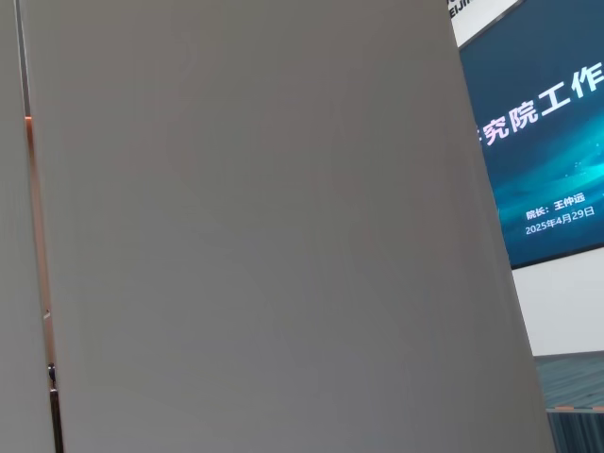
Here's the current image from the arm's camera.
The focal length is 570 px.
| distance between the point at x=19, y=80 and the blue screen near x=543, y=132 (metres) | 4.992 |
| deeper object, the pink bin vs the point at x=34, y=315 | not in view |
